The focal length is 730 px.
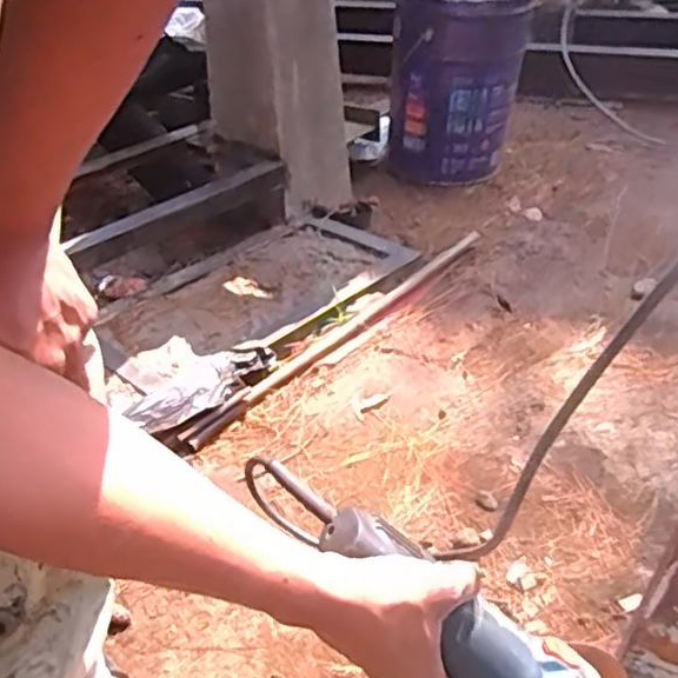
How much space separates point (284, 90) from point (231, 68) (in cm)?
11.9

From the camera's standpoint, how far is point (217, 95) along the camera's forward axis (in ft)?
4.934

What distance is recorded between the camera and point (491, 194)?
66.70 inches

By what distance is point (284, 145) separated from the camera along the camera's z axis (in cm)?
144.5

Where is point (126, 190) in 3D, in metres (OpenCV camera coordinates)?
(-0.504, -0.341, 1.759)

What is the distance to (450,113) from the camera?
5.339ft

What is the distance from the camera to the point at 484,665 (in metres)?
0.457

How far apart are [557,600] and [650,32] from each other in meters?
2.068

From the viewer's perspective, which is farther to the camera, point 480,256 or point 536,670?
point 480,256

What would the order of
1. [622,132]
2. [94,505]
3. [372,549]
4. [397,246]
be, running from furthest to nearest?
[622,132], [397,246], [372,549], [94,505]

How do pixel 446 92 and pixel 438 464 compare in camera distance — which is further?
pixel 446 92

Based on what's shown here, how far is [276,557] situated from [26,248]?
0.756 ft

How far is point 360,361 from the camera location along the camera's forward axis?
118.7 cm

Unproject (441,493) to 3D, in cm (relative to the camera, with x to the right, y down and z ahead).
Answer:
(13.4, 20.5, 94.3)

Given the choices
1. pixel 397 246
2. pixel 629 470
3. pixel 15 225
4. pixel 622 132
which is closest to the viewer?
pixel 15 225

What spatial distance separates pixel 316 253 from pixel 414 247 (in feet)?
0.622

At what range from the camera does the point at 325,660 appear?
748 millimetres

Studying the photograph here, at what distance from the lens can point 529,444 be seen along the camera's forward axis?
1028 millimetres

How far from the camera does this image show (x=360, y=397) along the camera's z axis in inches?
43.81

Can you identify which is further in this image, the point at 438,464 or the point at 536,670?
the point at 438,464

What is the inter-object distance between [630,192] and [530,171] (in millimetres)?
218

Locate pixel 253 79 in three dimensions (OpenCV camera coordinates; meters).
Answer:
(-0.161, -0.463, 1.417)

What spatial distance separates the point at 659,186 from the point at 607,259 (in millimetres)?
393
